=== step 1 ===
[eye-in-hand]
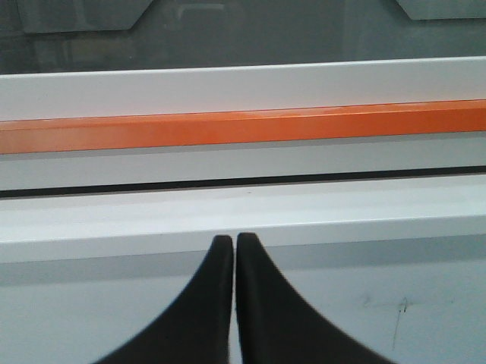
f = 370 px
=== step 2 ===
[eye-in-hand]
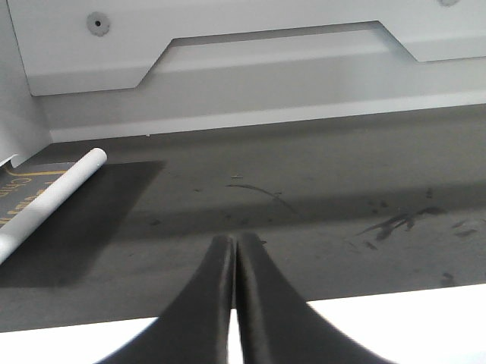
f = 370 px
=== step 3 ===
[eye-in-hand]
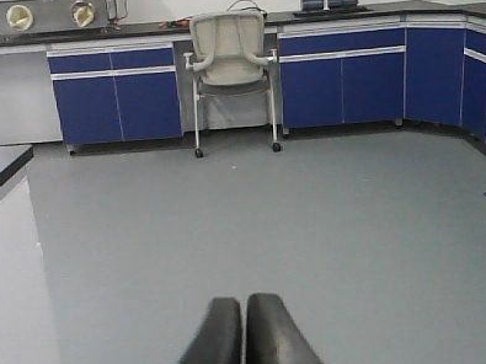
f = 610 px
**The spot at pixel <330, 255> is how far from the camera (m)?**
2.309 metres

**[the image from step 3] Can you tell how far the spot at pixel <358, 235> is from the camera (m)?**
2.448 metres

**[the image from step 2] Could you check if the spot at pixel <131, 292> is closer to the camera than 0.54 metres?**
Yep

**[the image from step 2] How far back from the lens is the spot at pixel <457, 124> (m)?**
0.854 metres

